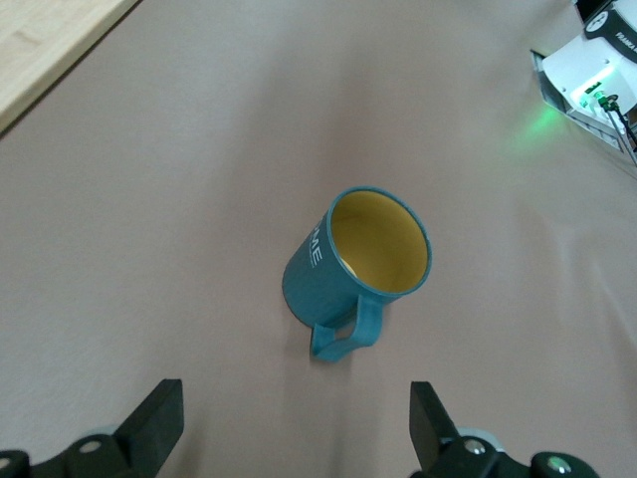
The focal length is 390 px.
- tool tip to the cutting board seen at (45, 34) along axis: 17 cm
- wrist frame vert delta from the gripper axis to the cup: 4 cm up
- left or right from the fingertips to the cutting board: left
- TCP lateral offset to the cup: 4 cm right
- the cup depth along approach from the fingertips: 15 cm
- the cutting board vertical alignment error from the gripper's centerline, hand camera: 22 cm up
